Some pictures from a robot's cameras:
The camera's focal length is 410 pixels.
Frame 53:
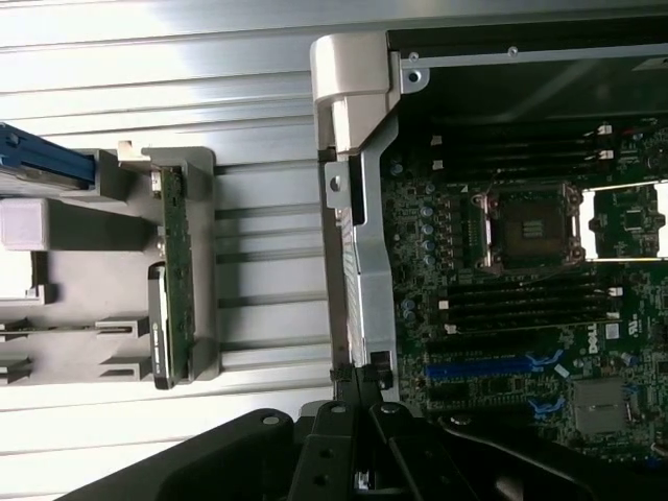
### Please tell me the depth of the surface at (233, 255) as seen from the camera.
Roughly 369 mm from the viewpoint.

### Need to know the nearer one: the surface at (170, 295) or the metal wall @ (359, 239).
It looks like the metal wall @ (359, 239) is nearer.

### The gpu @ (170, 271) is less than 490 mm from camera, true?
Yep

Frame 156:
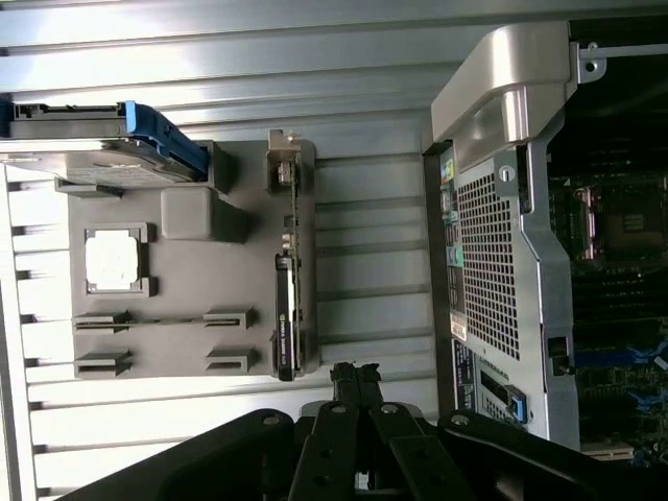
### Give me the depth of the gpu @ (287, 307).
Estimated at 290 mm.

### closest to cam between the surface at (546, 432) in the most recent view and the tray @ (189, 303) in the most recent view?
The surface at (546, 432) in the most recent view is closer to the camera.

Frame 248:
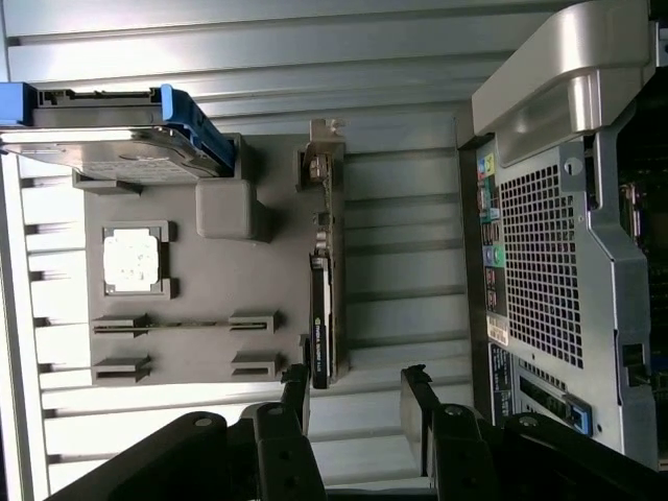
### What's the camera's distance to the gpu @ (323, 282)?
Roughly 270 mm.

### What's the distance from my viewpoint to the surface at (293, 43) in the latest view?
350 mm.

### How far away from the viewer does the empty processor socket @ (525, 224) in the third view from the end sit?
About 352 mm.

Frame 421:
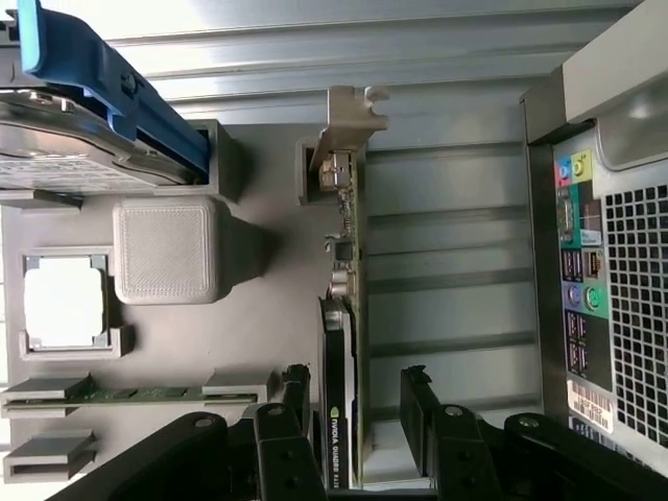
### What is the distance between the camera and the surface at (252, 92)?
Maybe 252 mm.

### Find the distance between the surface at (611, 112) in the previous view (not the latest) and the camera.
Around 187 mm.

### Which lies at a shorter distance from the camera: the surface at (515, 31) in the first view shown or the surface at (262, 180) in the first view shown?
The surface at (515, 31) in the first view shown sits closer.

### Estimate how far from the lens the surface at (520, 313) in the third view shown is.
Somewhere near 280 mm.

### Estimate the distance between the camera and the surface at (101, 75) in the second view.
That's 367 mm.

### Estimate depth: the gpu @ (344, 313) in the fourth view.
174 mm, roughly.

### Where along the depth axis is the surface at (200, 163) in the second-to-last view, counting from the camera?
Approximately 264 mm.

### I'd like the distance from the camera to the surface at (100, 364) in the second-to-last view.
The surface at (100, 364) in the second-to-last view sits about 324 mm away.

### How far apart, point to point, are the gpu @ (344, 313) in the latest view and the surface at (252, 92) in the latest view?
That's roughly 157 mm.

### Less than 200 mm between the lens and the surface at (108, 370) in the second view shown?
Nope

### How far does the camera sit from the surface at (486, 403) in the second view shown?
Depth: 339 mm.

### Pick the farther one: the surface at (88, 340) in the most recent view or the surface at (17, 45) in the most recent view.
The surface at (88, 340) in the most recent view is the more distant one.

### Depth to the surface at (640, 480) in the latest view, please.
Close to 76 mm.

